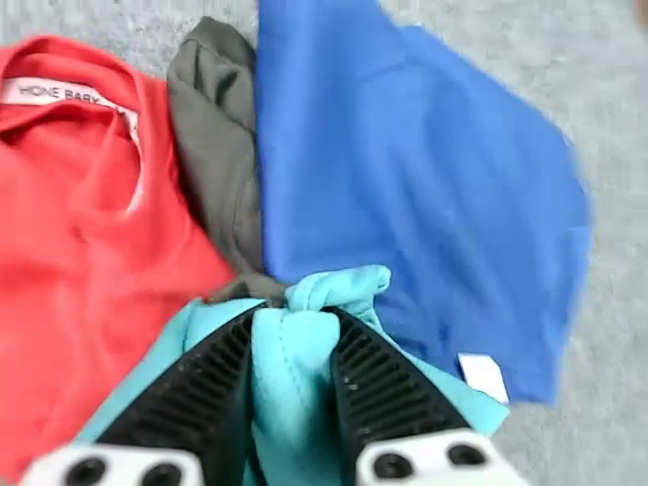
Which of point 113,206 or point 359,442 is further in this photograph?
point 113,206

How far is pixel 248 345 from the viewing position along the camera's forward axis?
0.110 meters

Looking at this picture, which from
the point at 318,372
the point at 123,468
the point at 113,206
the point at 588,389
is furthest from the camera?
the point at 588,389

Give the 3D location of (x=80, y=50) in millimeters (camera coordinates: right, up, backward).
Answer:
(-85, 69, -170)

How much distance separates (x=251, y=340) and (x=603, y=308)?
25.1 centimetres

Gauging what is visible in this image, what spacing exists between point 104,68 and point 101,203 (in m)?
0.050

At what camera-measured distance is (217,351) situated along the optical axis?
105 millimetres

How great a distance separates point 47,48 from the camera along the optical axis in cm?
16.9

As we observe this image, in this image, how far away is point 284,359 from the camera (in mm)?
110

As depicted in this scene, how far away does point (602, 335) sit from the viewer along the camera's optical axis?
0.278 meters

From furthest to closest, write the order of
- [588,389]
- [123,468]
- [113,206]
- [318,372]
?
1. [588,389]
2. [113,206]
3. [318,372]
4. [123,468]

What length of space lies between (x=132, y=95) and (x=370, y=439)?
0.472ft

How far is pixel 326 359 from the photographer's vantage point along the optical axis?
11.0 centimetres

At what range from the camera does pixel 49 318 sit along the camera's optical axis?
0.167 meters

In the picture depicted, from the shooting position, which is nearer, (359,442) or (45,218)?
(359,442)

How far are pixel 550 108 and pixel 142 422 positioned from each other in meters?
0.264

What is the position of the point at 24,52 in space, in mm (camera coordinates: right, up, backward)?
(-104, 67, -166)

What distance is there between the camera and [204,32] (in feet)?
0.605

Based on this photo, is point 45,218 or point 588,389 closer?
point 45,218

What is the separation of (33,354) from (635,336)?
0.321 meters

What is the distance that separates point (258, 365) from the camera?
10.9 centimetres

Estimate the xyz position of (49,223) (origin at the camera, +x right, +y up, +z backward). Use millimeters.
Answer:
(-94, 5, -166)
